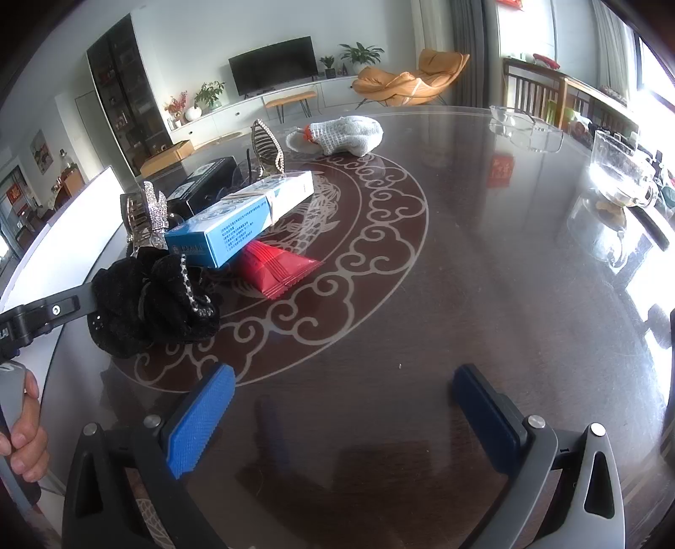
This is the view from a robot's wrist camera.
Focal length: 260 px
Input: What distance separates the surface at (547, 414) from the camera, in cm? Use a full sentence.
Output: The surface at (547, 414) lies at roughly 8.9cm from the camera.
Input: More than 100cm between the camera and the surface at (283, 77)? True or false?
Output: True
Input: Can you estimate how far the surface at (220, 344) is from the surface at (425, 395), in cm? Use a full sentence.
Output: In the real scene, the surface at (425, 395) and the surface at (220, 344) are separated by 12.0cm, point to point.
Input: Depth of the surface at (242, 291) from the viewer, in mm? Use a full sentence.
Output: The surface at (242, 291) is at a depth of 170mm.
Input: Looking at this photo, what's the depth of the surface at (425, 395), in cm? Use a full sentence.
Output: From where the picture was taken, the surface at (425, 395) is about 11.1cm away.
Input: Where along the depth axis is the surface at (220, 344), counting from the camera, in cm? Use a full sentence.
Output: The distance from the camera to the surface at (220, 344) is 14.6cm.
